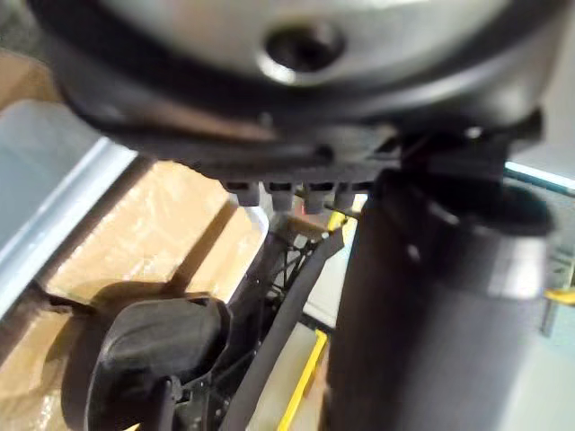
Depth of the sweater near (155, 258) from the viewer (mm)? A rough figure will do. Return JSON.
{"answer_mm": null}
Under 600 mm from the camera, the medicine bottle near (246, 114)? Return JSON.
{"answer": null}
I'd like the distance from the camera to the housing near (163, 358). Report lengths in mm. A rough figure will do. Return JSON.
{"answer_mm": 391}
Is it point (383, 340) or point (162, 316) that's closer to the camera? Return JSON.
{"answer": "point (383, 340)"}
Is it point (268, 177) or point (313, 134) that's closer to the camera? Return JSON.
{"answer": "point (313, 134)"}
